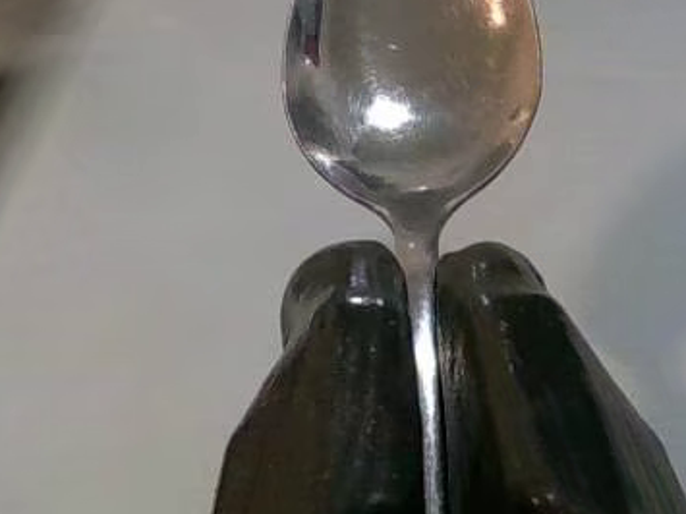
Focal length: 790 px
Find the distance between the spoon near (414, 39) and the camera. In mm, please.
115 mm
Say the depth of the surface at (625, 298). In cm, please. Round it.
17 cm
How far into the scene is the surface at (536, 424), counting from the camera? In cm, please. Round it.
6 cm
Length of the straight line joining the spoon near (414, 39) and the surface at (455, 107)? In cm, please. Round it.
1 cm
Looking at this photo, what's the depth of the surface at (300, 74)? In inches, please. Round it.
5 in
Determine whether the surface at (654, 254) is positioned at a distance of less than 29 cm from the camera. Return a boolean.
True
